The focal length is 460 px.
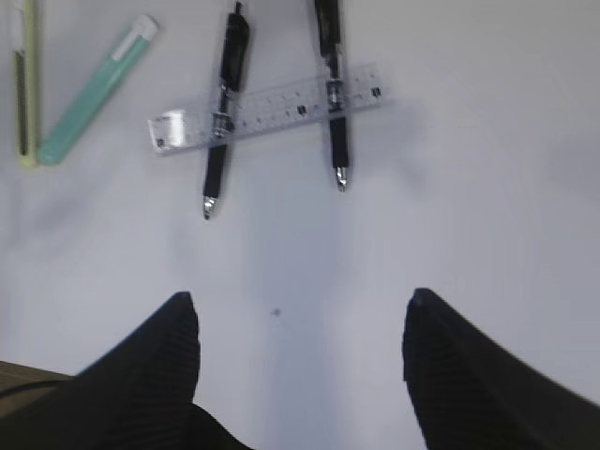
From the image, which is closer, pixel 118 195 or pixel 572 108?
pixel 572 108

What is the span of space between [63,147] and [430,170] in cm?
25.7

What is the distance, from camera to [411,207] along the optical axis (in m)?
0.309

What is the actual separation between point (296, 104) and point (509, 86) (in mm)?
139

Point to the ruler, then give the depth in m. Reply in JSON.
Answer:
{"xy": [272, 111], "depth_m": 0.308}

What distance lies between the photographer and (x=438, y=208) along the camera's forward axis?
307 mm

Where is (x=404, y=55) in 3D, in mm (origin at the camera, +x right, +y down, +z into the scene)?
(68, -101, 308)

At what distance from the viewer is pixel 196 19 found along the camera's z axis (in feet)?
1.057

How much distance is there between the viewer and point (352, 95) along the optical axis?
0.303 meters

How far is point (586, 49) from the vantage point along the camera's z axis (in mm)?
296

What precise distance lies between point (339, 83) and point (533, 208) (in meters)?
0.150

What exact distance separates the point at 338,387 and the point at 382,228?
114mm

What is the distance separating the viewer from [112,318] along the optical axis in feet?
1.100

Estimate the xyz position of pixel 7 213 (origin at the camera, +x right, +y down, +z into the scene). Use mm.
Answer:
(-217, 4, 342)

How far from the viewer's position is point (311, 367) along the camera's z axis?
31.9 centimetres

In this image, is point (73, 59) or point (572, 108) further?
point (73, 59)

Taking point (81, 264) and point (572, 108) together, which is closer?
point (572, 108)

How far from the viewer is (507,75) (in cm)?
30.1
